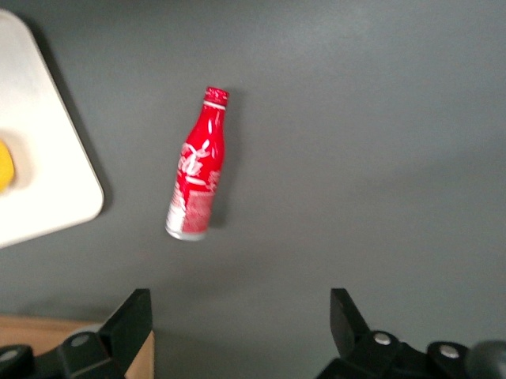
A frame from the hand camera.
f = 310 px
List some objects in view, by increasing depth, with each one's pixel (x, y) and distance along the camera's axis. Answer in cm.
1. red bottle: [200, 162], 35.2 cm
2. yellow object: [7, 171], 38.6 cm
3. white tray: [55, 186], 41.0 cm

